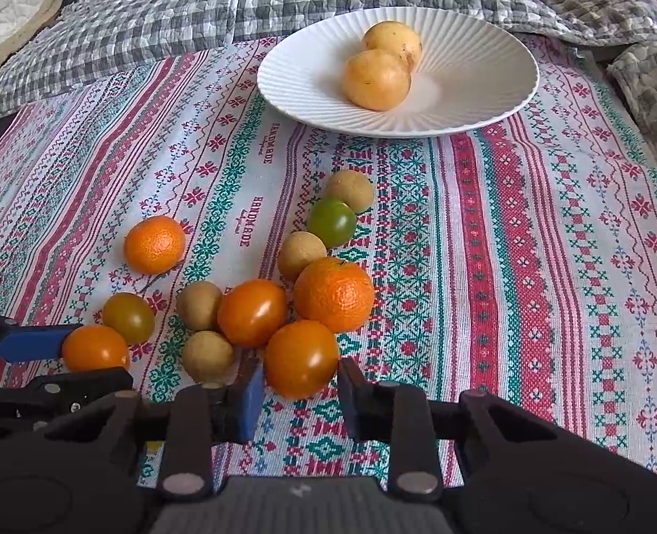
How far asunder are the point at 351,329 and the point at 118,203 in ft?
0.684

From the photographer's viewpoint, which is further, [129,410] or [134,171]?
[134,171]

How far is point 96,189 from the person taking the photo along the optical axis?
287 mm

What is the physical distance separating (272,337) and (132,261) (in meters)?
0.110

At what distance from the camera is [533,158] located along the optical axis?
22.4 cm

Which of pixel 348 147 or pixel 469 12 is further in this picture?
pixel 469 12

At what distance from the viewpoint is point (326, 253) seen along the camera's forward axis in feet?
0.733

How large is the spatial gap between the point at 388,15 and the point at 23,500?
40.6 centimetres

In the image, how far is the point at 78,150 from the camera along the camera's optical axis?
0.340 m

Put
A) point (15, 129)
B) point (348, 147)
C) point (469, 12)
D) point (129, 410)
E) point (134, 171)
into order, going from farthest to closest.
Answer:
point (15, 129)
point (469, 12)
point (134, 171)
point (348, 147)
point (129, 410)

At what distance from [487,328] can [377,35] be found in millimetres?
237

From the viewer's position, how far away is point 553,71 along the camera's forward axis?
0.292 m

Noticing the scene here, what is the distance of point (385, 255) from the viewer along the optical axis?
21.7cm

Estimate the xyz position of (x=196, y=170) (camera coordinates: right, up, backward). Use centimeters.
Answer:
(-9.9, 7.4, -28.4)

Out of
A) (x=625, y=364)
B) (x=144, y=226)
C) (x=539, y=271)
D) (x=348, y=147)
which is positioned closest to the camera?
(x=625, y=364)

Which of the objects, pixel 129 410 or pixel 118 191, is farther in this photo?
pixel 118 191

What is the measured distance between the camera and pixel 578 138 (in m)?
0.243

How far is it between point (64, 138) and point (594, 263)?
19.90 inches

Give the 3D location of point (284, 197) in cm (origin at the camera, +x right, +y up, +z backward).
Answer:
(-2.8, 4.5, -25.5)

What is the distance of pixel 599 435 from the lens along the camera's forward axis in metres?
0.141

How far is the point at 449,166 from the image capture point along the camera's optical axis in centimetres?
23.9

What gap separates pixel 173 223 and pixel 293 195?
78 mm

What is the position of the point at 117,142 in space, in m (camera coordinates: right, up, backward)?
(-0.194, 0.118, -0.320)
